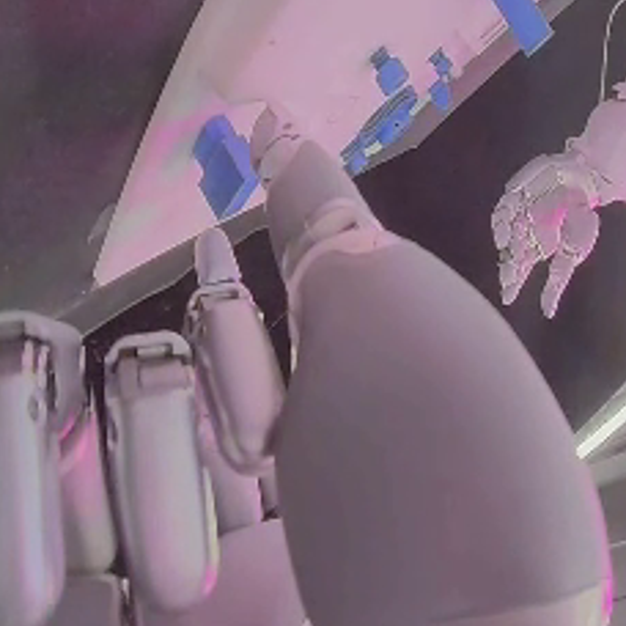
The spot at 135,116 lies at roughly 0.10m from the camera.
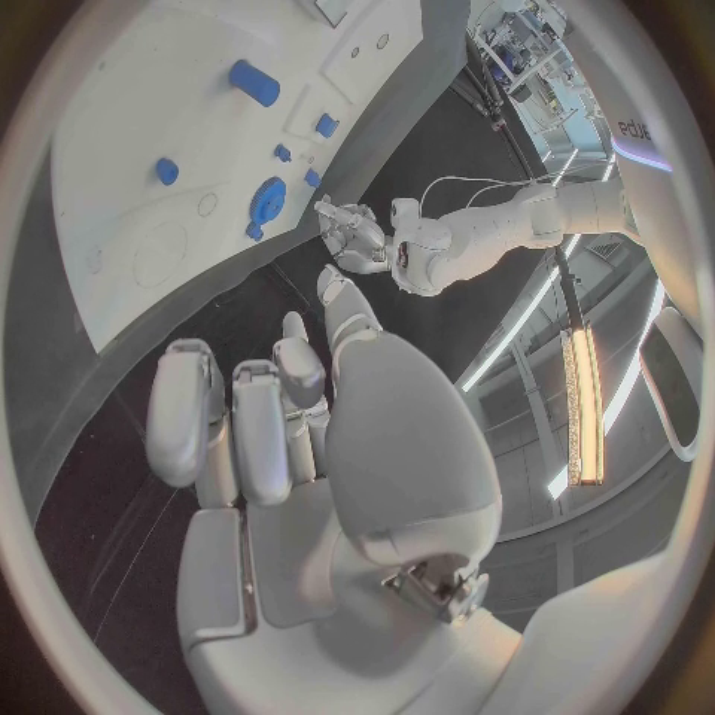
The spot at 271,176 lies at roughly 0.21m from the camera.
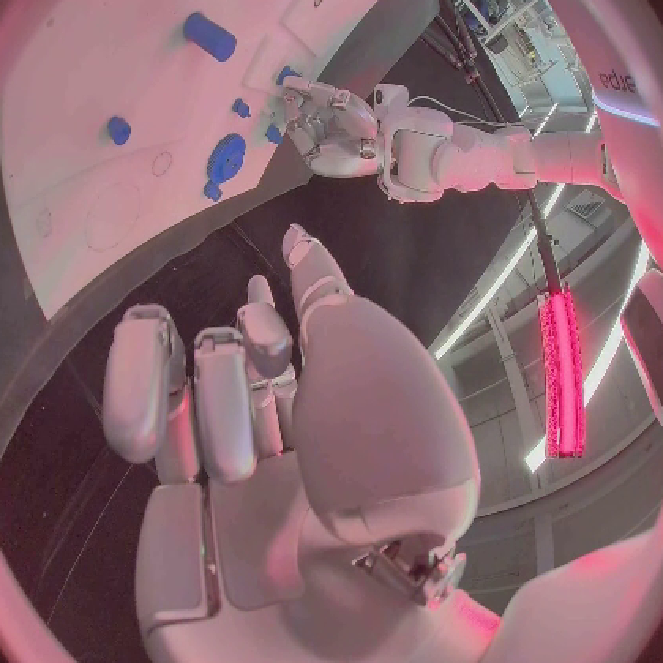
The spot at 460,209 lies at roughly 1.04m from the camera.
